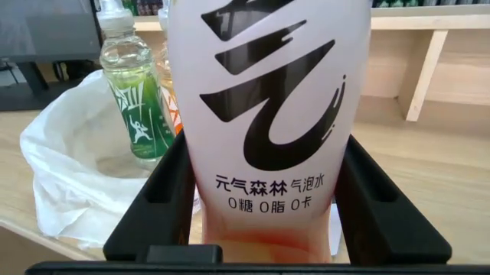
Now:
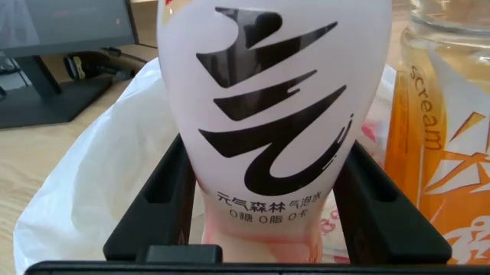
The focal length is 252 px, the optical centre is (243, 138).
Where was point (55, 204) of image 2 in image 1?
[36, 128]
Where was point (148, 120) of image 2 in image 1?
[86, 101]
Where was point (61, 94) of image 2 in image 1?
[48, 90]
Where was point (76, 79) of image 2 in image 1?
[61, 79]
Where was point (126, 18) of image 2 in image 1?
[97, 41]
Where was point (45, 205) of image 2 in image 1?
[32, 128]
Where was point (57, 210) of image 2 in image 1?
[36, 130]
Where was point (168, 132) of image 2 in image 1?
[99, 109]
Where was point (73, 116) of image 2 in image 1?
hidden
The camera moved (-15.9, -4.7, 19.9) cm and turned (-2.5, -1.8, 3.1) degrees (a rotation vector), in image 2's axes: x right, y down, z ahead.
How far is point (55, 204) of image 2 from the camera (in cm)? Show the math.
Match in image 1: (36, 128)
Lens distortion: small
Corrected for the turn = (36, 128) rotated by (2.5, 1.8, -3.1) degrees = (48, 128)
Parallax in y = 128 − 204 = -76 px
Pixels from centre = 128 − 138 = -10 px
Depth = (focal length × move down − pixels from centre × move ahead) / parallax = (252 × (-4.7) − (-10) × 19.9) / (-76) = (-1184.4 − (-199)) / (-76) = -985.4 / (-76) = 13.0 cm
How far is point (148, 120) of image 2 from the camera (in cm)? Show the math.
Match in image 1: (86, 101)
Lens distortion: small
Corrected for the turn = (86, 101) rotated by (2.5, 1.8, -3.1) degrees = (94, 99)
Parallax in x = 94 − 148 = -54 px
Pixels from centre = 94 − 243 = -149 px
Depth = (focal length × move right − pixels from centre × move ahead) / parallax = (252 × (-15.9) − (-149) × 19.9) / (-54) = (-4006.8 − (-2965.1)) / (-54) = -1041.7 / (-54) = 19.3 cm
